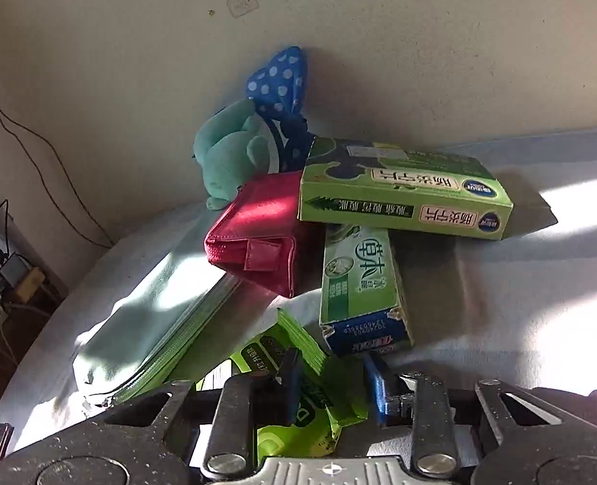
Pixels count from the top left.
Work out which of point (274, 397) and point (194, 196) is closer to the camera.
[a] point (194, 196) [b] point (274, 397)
b
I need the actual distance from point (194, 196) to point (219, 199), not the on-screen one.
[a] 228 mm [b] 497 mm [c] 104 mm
a
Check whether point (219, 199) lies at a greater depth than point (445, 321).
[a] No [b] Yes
b
